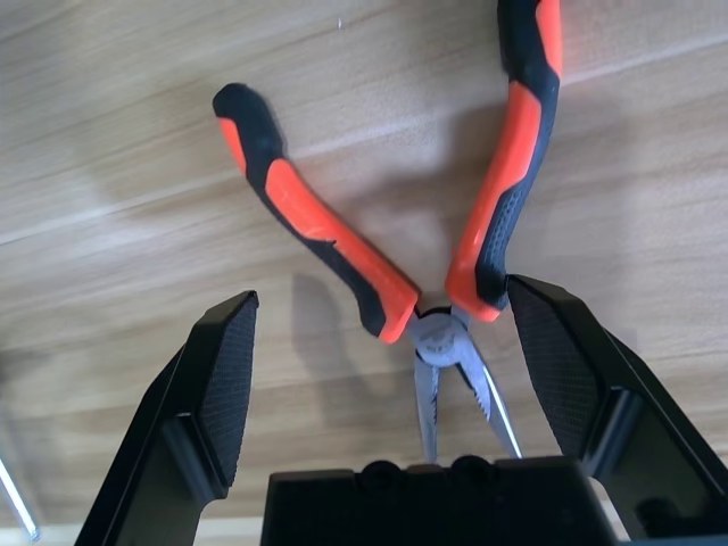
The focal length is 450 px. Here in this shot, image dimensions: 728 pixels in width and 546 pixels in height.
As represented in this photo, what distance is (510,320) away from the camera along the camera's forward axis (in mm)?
150

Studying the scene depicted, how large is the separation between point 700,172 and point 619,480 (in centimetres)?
9.7

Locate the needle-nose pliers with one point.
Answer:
[439, 337]

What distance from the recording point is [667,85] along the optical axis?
0.126 meters

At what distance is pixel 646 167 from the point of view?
5.18 inches

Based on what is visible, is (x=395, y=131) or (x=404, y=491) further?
(x=395, y=131)

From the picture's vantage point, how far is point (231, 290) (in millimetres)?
170

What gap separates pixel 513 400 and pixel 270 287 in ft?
0.314

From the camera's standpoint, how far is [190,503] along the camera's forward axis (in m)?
0.083

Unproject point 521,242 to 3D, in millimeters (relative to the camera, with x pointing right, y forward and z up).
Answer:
(53, 144, 9)

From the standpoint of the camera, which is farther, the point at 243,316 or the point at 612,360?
the point at 243,316

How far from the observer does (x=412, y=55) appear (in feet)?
0.450

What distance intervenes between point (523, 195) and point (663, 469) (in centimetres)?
8.0

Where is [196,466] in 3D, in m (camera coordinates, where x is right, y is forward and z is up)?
(-0.031, 0.084, -0.037)

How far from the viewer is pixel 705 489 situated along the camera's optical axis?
62 millimetres

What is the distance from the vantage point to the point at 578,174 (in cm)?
13.6

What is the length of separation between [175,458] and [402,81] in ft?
0.396

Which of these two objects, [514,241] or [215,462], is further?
[514,241]
